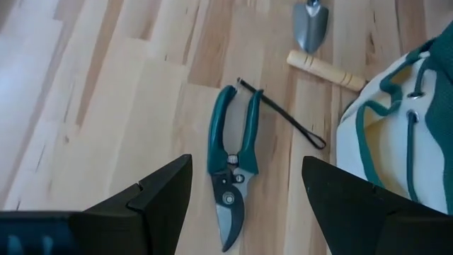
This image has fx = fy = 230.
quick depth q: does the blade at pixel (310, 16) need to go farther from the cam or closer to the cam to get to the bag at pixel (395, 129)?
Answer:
closer
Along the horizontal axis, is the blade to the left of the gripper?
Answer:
no
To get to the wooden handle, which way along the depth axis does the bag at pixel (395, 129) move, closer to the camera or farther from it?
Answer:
farther
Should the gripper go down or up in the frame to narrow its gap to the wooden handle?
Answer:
up
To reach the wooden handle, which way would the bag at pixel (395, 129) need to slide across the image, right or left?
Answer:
left
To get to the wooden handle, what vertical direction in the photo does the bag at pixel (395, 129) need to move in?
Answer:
up
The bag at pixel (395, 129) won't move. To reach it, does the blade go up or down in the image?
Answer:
down
